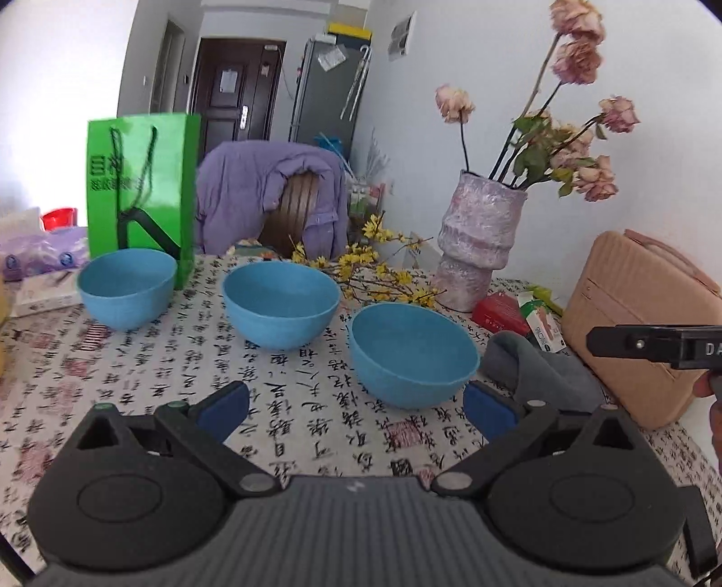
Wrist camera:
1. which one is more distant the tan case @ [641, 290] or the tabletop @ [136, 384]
tan case
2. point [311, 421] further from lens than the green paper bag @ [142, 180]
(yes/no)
No
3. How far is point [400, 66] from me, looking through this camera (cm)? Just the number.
175.0
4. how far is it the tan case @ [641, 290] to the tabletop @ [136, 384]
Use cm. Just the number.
67.7
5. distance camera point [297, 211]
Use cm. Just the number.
106.2
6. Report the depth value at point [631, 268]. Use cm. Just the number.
39.5
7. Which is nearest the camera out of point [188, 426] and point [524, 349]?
point [188, 426]
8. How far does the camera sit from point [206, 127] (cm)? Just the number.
372.7
